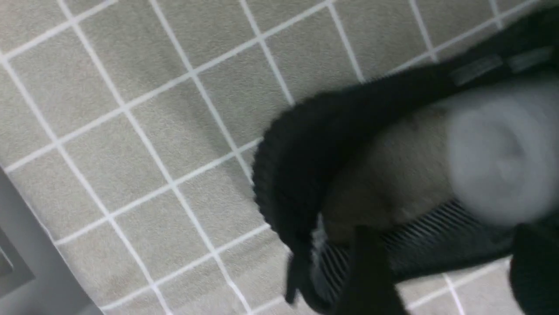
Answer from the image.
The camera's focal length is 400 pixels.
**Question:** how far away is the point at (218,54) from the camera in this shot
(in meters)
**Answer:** I'd estimate 0.212 m.

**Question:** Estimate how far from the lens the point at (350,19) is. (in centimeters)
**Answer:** Looks like 21.2 cm.

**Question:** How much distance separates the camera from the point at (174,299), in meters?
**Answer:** Maybe 0.242 m.

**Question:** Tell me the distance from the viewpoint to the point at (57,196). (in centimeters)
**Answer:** It's about 22.1 cm away.

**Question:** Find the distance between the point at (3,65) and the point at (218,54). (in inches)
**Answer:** My estimate is 4.3 in.

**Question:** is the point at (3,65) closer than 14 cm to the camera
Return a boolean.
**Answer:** false

